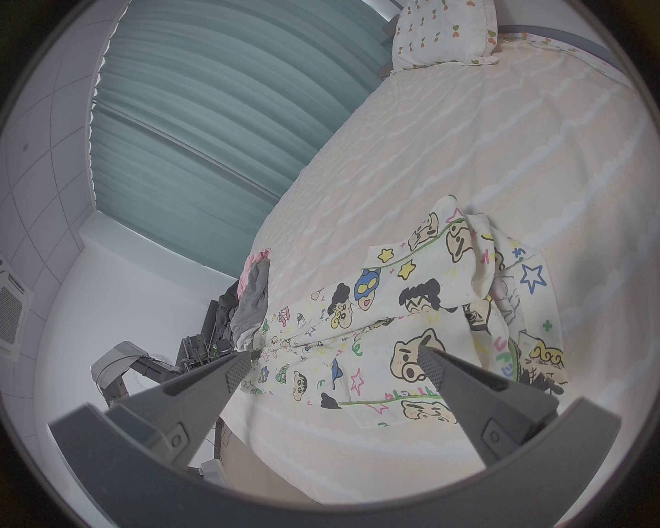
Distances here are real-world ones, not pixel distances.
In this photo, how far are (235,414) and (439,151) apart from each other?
0.871m

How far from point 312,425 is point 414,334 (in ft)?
0.726

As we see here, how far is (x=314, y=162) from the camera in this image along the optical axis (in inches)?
38.12

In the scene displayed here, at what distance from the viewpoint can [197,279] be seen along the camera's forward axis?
2206mm

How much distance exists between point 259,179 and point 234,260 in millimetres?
1280

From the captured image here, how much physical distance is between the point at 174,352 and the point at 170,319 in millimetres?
433

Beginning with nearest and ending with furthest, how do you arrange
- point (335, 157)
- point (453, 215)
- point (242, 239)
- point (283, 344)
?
point (453, 215) → point (283, 344) → point (335, 157) → point (242, 239)

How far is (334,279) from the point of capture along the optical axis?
0.328 metres

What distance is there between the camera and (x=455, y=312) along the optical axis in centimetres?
12.2

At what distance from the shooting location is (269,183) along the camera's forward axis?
1.499 metres

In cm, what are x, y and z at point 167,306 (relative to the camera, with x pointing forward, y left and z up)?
(182.4, 216.1, -56.0)

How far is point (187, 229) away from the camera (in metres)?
1.799

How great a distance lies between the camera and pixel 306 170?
1046mm

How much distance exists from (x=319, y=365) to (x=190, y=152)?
189.7 centimetres

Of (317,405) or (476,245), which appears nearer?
(476,245)

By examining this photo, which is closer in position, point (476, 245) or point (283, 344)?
point (476, 245)

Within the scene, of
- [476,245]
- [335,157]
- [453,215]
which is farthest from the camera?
[335,157]

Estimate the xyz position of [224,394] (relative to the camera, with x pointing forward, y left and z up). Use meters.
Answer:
(0.064, 0.049, -0.060)

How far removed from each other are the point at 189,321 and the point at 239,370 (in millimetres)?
2748

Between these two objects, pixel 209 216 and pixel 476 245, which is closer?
pixel 476 245

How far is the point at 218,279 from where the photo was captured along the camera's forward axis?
2415 mm

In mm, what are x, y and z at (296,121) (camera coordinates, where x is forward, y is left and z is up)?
(1115, 249, 1081)

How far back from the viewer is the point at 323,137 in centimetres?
122.3
